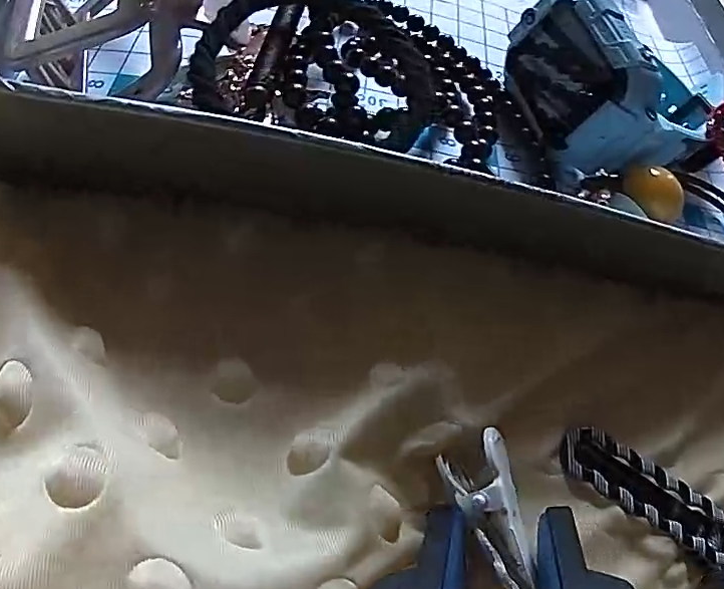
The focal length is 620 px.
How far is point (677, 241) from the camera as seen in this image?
0.417ft

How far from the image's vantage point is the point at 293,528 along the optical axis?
0.099 metres

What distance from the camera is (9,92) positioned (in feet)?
0.327

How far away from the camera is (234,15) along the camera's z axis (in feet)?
0.443

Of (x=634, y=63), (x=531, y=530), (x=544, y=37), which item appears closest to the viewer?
(x=531, y=530)

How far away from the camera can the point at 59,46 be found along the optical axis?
4.43 inches

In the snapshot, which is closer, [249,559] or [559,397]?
[249,559]

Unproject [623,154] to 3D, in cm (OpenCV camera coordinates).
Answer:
(6.7, -3.9, 15.1)

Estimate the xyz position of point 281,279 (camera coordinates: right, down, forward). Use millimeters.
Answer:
(-17, -3, 127)

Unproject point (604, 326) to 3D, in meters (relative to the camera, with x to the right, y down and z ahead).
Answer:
(0.059, 0.007, 0.142)

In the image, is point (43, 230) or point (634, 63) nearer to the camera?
point (43, 230)

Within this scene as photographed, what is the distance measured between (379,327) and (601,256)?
2.19 inches

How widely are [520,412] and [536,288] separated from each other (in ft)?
0.107

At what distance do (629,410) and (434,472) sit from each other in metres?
0.053

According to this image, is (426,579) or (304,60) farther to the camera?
(304,60)

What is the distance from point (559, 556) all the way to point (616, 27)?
13.2cm

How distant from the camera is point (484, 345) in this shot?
13.1 cm

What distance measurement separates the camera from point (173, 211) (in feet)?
0.417

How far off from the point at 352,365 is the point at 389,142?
0.050 meters

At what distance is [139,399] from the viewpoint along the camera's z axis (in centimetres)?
10.6

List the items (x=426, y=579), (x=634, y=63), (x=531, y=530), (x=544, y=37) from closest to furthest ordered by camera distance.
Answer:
1. (x=426, y=579)
2. (x=531, y=530)
3. (x=634, y=63)
4. (x=544, y=37)

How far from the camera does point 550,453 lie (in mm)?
121

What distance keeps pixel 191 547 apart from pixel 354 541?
0.096 ft
